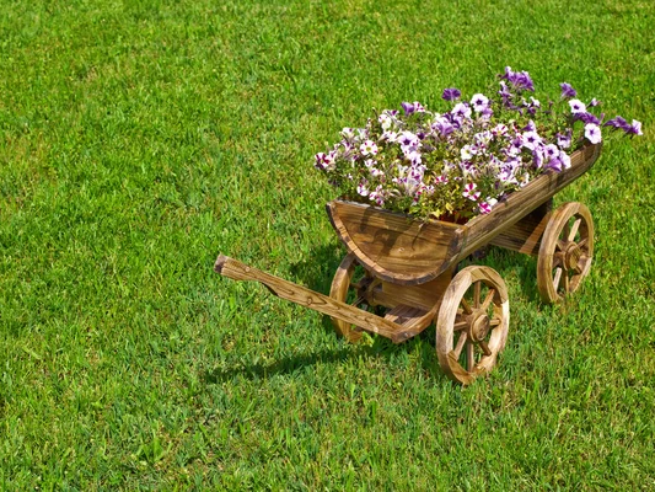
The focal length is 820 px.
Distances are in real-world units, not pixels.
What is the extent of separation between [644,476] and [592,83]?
206 inches

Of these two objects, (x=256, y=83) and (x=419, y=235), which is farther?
(x=256, y=83)

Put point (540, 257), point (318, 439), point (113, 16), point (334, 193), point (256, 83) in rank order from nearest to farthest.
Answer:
point (318, 439), point (540, 257), point (334, 193), point (256, 83), point (113, 16)

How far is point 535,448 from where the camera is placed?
3.85m

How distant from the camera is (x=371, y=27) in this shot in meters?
9.78

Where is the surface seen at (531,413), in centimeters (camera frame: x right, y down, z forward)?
(102, 84, 410)

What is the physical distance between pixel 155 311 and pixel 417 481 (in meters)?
2.05

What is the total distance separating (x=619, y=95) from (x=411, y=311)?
4407mm

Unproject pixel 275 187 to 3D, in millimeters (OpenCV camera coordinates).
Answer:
(-404, -457, 6424)

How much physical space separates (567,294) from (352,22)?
5.85 meters

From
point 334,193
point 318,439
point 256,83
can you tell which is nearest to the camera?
point 318,439

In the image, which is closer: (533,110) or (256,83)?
(533,110)

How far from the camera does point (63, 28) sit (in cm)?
961

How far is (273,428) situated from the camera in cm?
405

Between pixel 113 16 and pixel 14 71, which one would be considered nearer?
pixel 14 71

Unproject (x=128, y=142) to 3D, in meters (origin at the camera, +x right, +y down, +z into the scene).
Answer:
(-1.70, -0.89, 7.01)

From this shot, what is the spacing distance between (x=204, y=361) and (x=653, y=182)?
3775 mm

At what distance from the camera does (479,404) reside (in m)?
4.18

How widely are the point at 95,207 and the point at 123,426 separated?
7.80 ft

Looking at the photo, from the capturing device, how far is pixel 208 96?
26.1 ft

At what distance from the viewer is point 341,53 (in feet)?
29.3

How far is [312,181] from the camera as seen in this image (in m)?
6.46

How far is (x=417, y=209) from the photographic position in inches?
161
